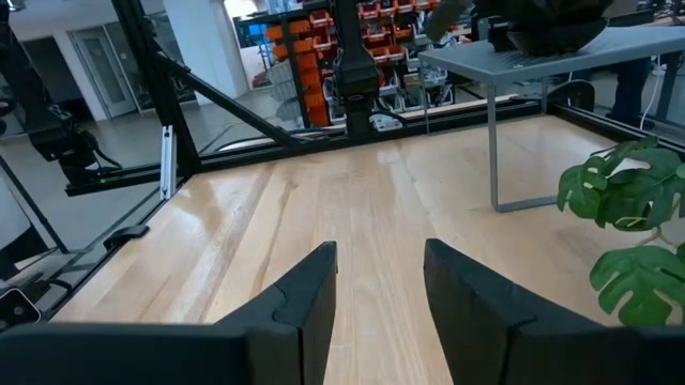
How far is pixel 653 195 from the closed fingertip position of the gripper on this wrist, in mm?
224

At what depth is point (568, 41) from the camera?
337 millimetres

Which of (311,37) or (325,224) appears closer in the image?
(325,224)

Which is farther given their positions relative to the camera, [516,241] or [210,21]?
[210,21]

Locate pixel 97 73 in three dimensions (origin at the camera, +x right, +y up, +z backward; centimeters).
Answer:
(-299.1, 147.9, -416.8)

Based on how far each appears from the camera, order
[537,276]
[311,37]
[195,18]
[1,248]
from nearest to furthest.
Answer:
[537,276] < [1,248] < [311,37] < [195,18]

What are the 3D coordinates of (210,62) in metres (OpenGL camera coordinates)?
(-1.741, 1.722, -4.484)

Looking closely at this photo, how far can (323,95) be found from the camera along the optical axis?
2.748 m

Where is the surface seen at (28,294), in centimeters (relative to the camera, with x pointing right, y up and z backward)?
(-32.2, -10.2, -35.0)

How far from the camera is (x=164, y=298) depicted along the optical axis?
1.166ft

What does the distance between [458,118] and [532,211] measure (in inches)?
13.21

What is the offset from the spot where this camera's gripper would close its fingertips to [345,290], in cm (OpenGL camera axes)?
(-1.0, -6.9, -21.0)

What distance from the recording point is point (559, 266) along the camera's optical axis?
0.298 meters

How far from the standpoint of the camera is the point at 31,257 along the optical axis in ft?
6.674

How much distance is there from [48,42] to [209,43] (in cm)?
177.9

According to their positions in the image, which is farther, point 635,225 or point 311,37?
point 311,37

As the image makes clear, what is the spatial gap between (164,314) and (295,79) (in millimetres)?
2597

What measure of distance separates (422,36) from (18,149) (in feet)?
15.114

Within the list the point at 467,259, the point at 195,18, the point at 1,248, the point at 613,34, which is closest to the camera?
the point at 467,259

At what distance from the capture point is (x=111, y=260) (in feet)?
1.460

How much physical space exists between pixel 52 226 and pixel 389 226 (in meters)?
3.029

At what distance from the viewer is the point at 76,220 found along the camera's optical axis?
8.287ft

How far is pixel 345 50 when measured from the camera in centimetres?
60.9

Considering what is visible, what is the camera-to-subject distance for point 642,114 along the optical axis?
2506mm

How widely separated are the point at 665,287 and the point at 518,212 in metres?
0.191

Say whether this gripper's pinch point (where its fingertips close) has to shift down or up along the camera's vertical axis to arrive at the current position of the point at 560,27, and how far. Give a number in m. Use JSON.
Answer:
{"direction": "up", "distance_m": 0.182}

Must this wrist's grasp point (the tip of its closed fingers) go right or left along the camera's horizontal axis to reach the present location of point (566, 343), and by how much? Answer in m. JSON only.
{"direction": "right", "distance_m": 0.019}
